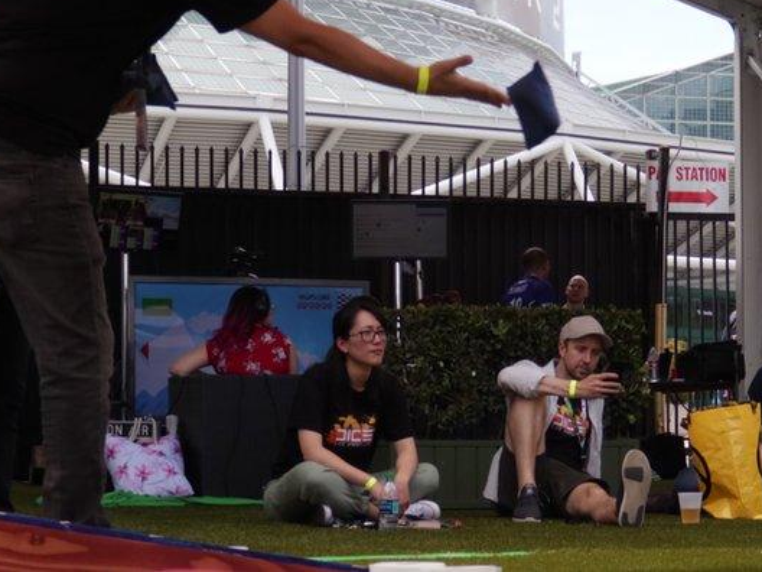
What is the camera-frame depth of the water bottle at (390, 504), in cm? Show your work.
Edges: (388, 480), (390, 527)
Physical size across the view: about 20.5 cm
Size in pixels = sqrt((390 - 388)^2 + (527 - 480)^2) = 47 px
Focal length: about 1960 px
Distance from the camera = focal length * physical size / size in pixels = 1960 * 20.5 / 47 = 854.9 cm
